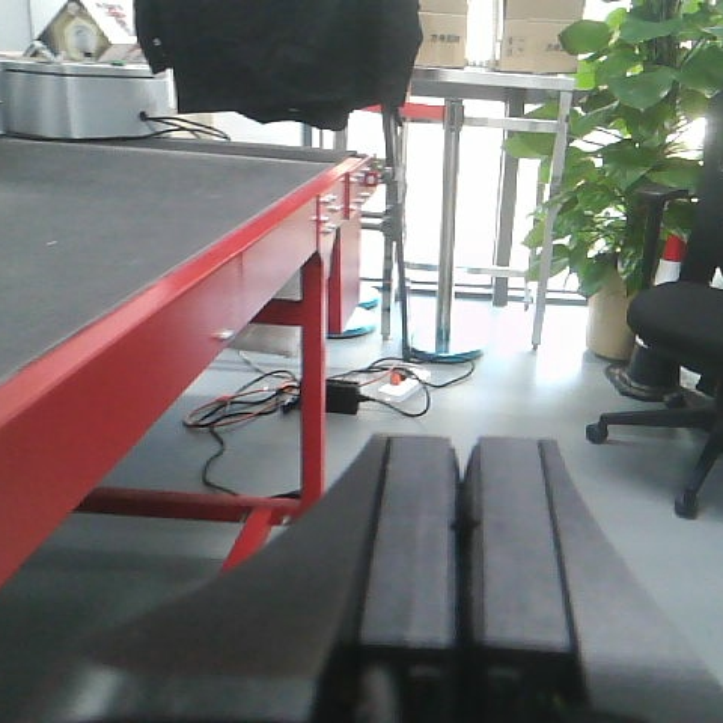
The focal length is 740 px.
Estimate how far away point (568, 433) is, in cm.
215.2
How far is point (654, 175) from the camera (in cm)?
227.2
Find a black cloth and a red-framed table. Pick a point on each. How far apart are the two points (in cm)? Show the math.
Black cloth: pixel (276, 59), depth ≈ 149.2 cm
Red-framed table: pixel (116, 226), depth ≈ 84.1 cm
Gap in the image plane ≈ 42.3 cm
Depth gap = 149.2 - 84.1 = 65.1 cm
Straight-line distance = √(gap in the image plane² + depth gap²) = √(42.3² + 65.1²) = 77.6 cm
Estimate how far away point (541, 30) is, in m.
2.439
